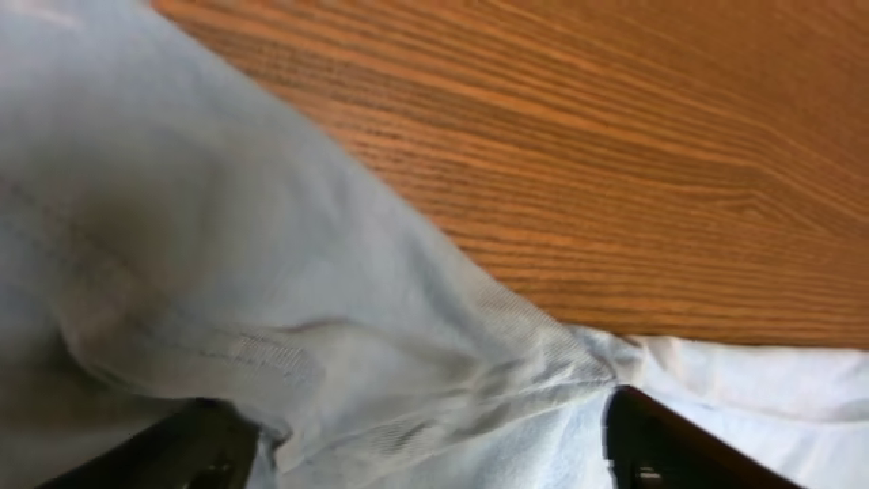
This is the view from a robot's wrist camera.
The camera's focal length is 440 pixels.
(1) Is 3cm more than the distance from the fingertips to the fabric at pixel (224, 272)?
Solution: no
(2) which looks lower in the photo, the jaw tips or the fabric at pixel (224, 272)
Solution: the jaw tips
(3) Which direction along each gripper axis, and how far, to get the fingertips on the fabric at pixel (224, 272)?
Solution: left: 4.7cm, up: 2.3cm, forward: 1.5cm
